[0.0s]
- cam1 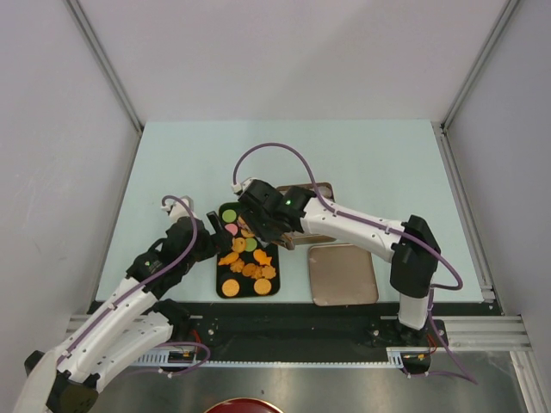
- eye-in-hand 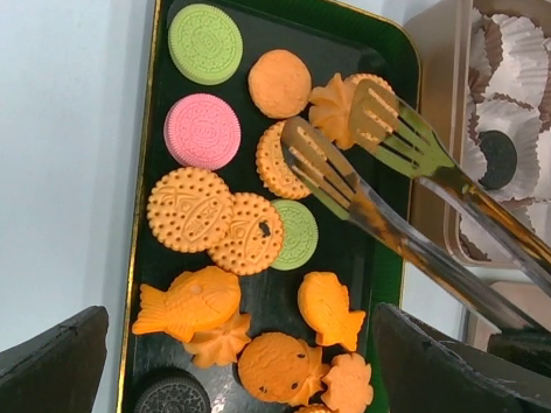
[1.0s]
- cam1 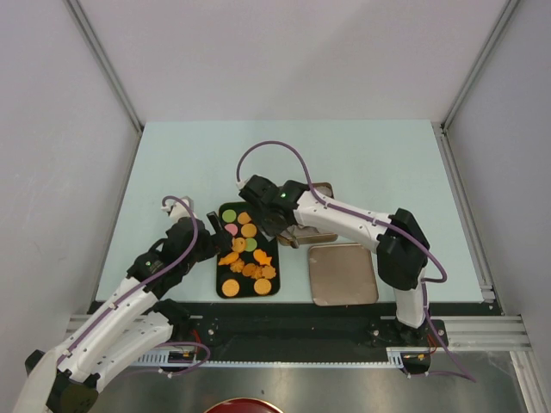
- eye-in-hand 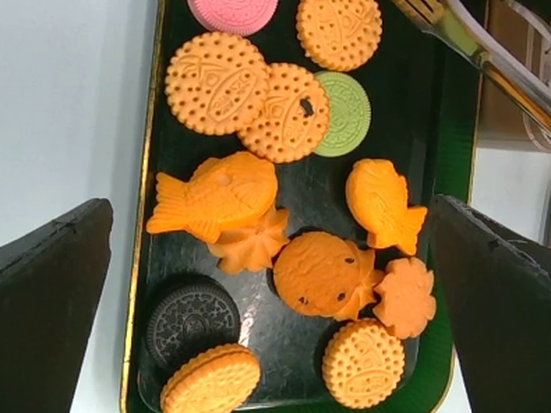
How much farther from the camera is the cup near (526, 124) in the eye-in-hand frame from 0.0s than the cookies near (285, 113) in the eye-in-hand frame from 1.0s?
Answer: 9.8 centimetres
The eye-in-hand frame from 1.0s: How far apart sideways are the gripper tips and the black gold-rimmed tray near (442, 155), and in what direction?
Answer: Right by 10.0 centimetres
